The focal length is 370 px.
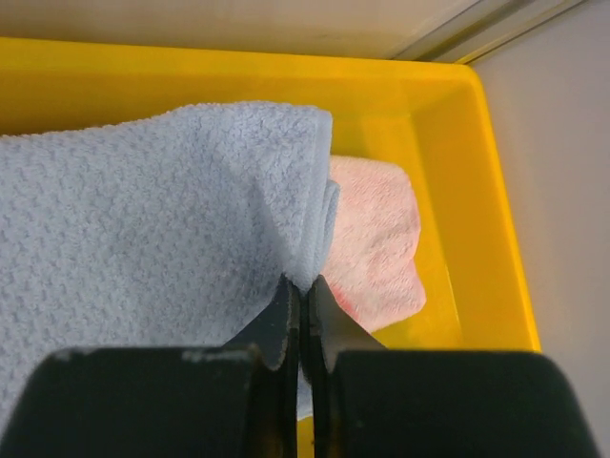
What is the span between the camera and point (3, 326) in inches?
5.26

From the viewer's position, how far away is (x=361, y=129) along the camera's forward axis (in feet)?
0.934

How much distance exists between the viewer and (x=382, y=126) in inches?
11.66

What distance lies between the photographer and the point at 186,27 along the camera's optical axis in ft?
0.599

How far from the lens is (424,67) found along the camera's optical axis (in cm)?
25.0

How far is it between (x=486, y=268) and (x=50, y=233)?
292 millimetres

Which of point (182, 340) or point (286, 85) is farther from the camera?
point (286, 85)

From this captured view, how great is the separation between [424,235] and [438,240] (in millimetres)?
19

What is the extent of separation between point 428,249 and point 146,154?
237mm

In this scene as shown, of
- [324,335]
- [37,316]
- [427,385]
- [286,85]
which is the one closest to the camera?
[427,385]

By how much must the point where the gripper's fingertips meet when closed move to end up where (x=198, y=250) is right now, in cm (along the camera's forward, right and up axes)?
(0.6, -4.4, 1.2)

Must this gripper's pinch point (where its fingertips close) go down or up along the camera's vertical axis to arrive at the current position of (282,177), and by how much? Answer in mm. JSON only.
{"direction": "up", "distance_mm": 40}

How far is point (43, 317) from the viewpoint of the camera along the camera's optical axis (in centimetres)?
13.9

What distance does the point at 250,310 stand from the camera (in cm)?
15.4

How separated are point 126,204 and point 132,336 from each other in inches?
2.10

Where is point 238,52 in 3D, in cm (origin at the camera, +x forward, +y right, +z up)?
(18.0, -3.4, 8.7)

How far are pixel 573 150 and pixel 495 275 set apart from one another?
106 millimetres

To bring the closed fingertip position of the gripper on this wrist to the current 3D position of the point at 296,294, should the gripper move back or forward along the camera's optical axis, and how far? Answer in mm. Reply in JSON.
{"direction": "back", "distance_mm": 31}

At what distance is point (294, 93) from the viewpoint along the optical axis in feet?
0.719

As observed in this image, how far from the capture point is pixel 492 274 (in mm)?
299

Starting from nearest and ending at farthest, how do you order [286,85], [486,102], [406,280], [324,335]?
[324,335] → [286,85] → [406,280] → [486,102]

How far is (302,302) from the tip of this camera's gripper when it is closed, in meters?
0.038

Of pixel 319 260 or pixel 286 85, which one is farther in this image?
pixel 286 85

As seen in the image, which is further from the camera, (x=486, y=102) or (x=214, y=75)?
(x=486, y=102)

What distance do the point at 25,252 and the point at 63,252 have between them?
0.041ft

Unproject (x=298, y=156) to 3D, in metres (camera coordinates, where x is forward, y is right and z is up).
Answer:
(0.137, -0.004, 0.028)

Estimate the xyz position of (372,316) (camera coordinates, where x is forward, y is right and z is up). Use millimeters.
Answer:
(241, 41, -54)
